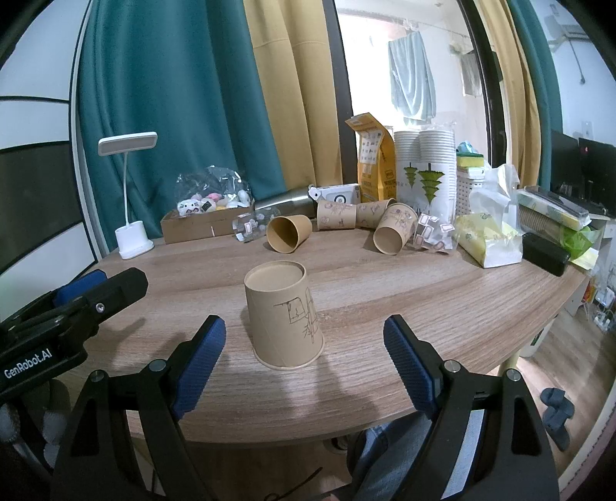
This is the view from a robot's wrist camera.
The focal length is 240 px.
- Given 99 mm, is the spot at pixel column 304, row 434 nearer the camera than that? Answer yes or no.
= no
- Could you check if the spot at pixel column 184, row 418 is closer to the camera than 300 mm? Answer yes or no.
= yes
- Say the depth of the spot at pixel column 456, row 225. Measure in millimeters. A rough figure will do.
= 373
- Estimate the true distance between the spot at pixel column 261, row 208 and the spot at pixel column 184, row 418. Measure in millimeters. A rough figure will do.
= 513
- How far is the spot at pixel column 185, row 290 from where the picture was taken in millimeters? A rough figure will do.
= 349
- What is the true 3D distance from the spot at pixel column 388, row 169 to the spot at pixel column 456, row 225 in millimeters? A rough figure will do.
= 201
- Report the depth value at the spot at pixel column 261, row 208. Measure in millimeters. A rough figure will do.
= 592
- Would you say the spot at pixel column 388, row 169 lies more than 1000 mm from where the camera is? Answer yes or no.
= no
